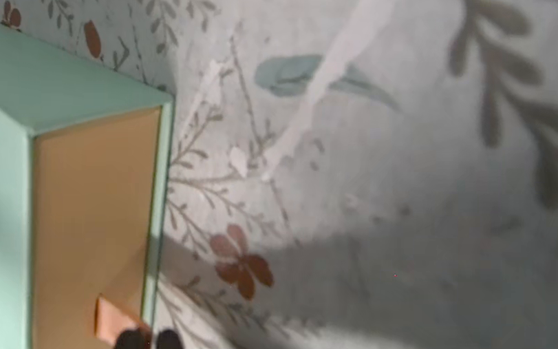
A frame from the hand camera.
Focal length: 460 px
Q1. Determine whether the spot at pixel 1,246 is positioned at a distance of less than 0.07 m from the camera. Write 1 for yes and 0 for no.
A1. 0

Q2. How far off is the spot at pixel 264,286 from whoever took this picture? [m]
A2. It's about 0.096 m away.

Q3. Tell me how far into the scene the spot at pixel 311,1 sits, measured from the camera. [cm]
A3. 7.6 cm.

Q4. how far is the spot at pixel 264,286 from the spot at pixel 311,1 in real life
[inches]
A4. The distance is about 2.0 in.

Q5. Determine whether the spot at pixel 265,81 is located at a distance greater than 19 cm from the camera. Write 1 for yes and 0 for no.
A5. 0

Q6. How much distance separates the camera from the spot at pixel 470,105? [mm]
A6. Around 69 mm.

